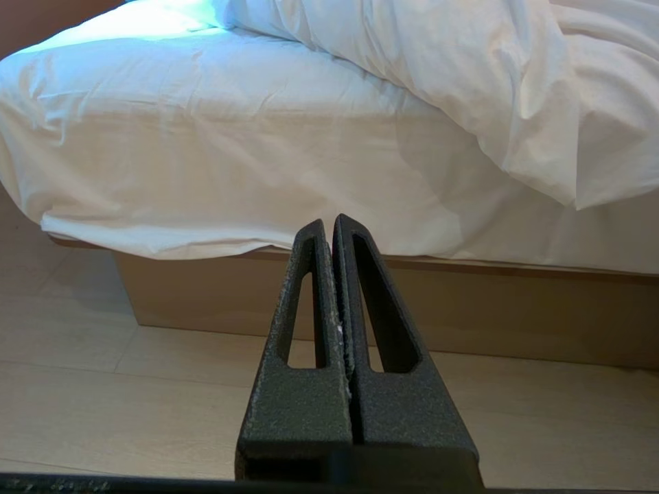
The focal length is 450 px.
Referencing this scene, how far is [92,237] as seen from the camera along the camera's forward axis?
72.3 centimetres

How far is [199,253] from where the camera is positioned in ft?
2.33

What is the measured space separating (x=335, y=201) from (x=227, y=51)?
0.967 feet

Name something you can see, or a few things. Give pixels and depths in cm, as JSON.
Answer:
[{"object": "floor", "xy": [22, 385], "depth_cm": 85.2}]

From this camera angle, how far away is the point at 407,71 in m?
0.55

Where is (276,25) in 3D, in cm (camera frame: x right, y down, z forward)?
(-8.5, -35.1, 70.6)

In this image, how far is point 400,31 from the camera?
53.7 cm

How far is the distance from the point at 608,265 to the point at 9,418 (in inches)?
41.99

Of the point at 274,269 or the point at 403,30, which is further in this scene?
the point at 274,269

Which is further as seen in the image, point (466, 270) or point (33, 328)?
point (33, 328)

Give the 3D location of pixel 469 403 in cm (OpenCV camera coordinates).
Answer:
(26.2, 29.6, 86.0)

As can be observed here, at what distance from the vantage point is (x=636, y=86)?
50.0cm

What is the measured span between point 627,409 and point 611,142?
1.935 ft

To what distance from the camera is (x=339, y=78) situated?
623mm

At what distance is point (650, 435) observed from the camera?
0.82 metres

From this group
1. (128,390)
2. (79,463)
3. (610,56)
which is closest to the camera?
(610,56)

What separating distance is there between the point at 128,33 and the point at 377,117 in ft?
1.59

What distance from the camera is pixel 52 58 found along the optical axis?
0.68 meters
